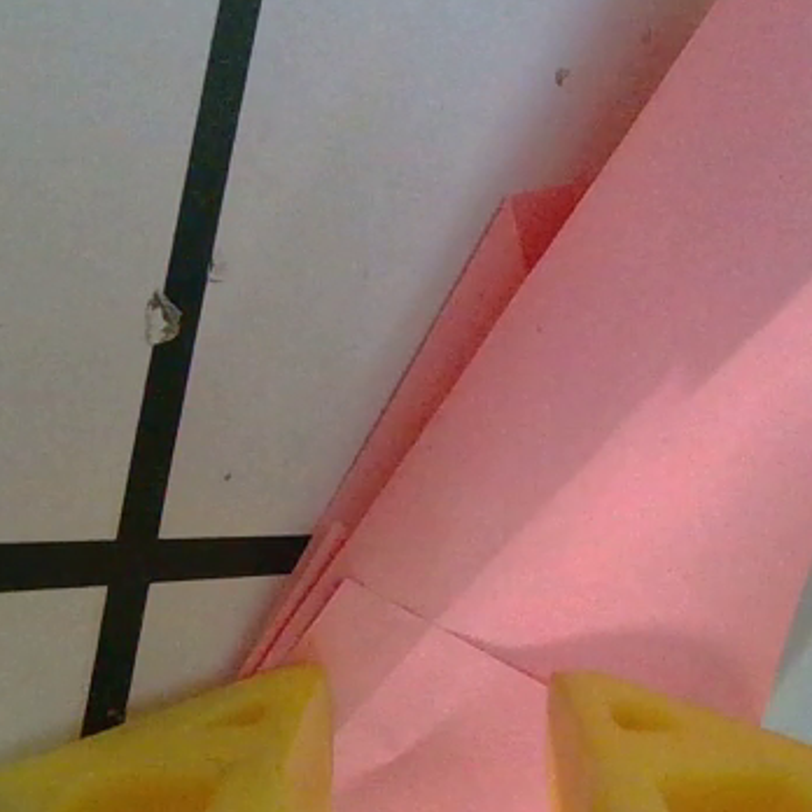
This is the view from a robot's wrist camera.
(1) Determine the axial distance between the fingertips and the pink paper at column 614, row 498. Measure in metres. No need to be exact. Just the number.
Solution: 0.04
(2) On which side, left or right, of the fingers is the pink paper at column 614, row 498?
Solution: right
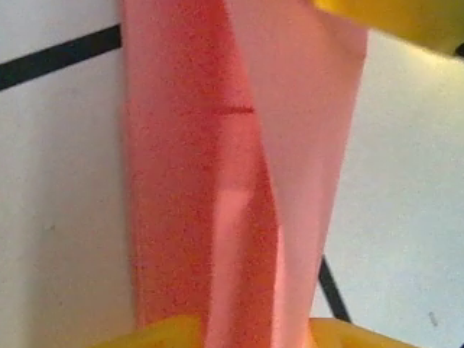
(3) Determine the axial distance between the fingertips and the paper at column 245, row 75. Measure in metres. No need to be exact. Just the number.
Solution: 0.03
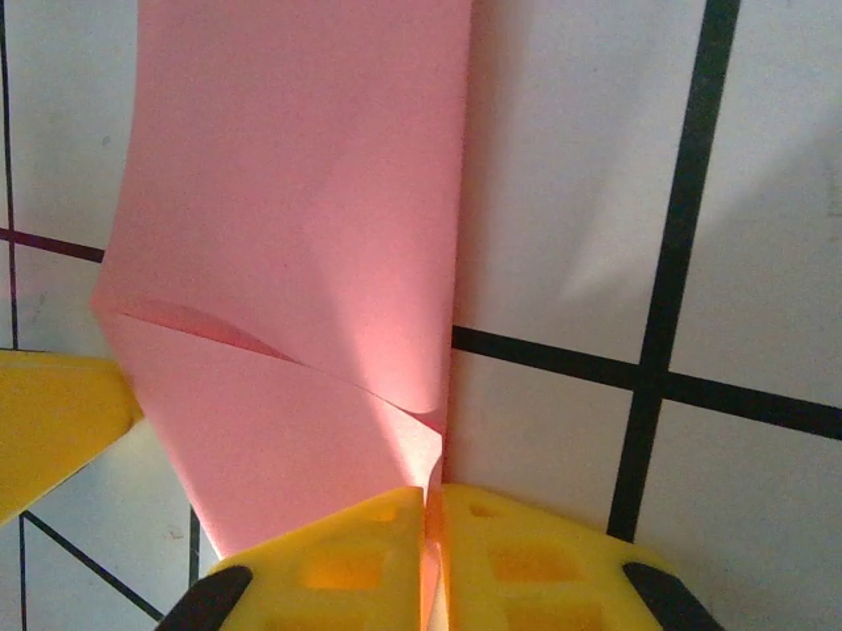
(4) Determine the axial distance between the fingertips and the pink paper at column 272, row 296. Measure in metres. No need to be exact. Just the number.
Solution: 0.03
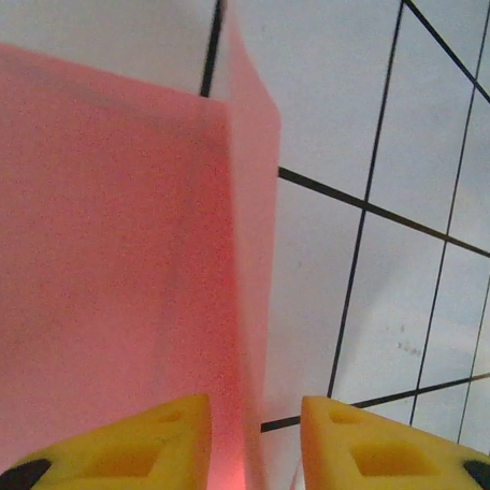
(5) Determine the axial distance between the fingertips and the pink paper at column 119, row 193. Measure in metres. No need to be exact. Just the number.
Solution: 0.04
